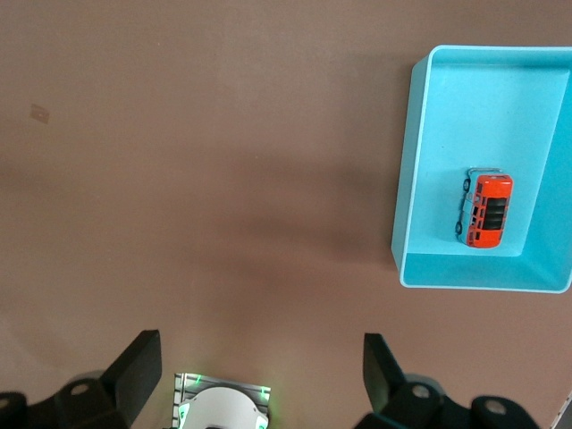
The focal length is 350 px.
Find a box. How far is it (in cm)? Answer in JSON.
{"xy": [407, 223], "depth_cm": 46.4}
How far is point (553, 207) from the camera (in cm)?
51.6
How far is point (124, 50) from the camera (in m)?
0.517
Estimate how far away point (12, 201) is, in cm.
60.3
